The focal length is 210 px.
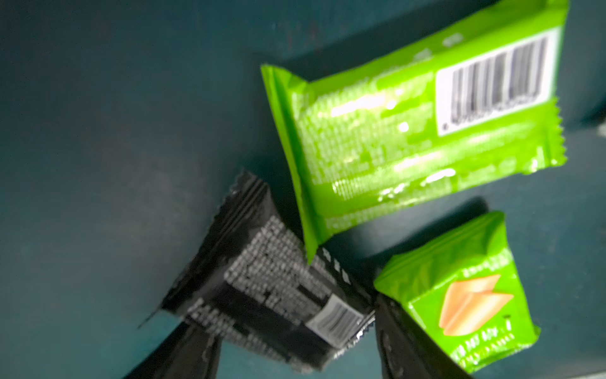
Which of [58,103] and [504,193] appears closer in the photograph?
[58,103]

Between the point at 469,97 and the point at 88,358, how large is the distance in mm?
188

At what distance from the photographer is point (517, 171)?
2.33 inches

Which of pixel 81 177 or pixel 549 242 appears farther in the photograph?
pixel 549 242

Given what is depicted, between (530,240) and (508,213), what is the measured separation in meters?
0.02

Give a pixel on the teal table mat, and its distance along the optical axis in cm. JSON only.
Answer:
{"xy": [98, 131], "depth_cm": 6.4}

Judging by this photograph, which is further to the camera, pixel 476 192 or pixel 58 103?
pixel 476 192

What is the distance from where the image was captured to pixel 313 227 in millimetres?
67

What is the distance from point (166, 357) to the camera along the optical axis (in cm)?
6.1

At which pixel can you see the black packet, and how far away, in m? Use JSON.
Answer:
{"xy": [271, 295], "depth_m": 0.070}

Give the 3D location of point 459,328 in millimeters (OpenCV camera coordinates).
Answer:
(67, 57, 89)

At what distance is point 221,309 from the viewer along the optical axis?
2.61 inches

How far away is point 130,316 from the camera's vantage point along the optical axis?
0.10 metres

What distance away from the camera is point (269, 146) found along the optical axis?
2.71 inches

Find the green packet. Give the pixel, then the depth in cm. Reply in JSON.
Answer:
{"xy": [394, 131], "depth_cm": 5.3}

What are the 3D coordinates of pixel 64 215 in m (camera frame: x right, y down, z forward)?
(-0.083, 0.011, 0.075)

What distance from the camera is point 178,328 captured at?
0.07 meters

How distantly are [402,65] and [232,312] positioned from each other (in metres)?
0.08

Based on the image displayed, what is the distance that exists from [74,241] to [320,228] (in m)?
0.09

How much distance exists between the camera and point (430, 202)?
8.2cm
